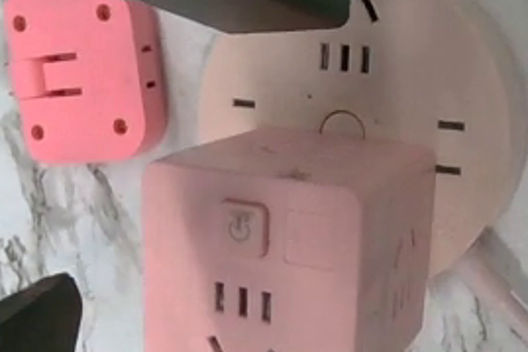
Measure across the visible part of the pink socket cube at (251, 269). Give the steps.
Actual size ≈ 7.8 cm
Edges: (144, 258), (425, 289)
Apparent size = √((425 - 144)² + (289 - 258)²) = 283 px
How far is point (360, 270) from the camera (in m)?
0.17
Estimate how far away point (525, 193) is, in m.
0.24
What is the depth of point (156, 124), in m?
0.28
